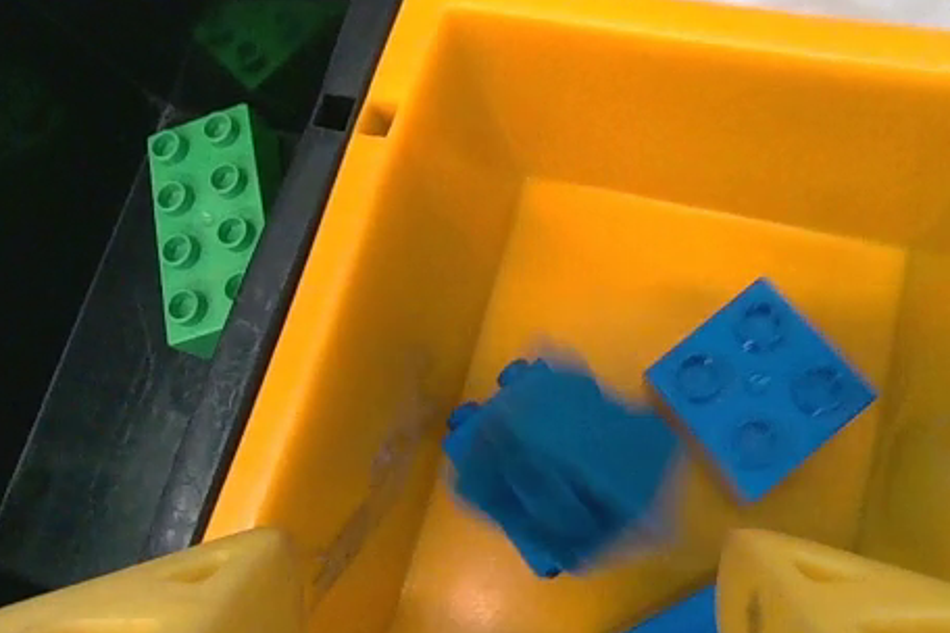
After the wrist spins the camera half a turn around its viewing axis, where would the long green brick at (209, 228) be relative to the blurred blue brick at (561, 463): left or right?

Right

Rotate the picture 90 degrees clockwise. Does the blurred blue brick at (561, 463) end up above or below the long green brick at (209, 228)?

Below

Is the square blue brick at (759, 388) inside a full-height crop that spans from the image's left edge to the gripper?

No

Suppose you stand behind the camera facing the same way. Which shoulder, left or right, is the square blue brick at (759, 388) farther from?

Left

